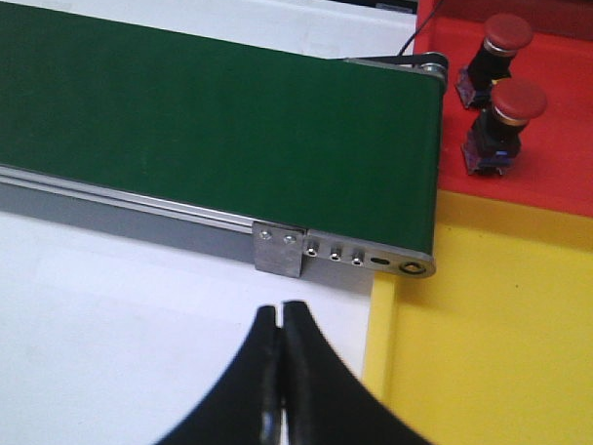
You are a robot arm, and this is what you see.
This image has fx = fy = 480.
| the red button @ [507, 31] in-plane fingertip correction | right 17.6 cm and up 6.9 cm |
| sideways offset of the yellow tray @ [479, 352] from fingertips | right 13.1 cm |
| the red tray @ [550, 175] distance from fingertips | 36.7 cm |
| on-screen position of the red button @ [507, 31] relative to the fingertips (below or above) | above |
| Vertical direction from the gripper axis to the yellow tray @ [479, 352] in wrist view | down |
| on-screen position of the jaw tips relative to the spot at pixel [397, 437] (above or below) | above |
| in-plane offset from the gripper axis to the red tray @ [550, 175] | right 22.1 cm and down 4.3 cm |
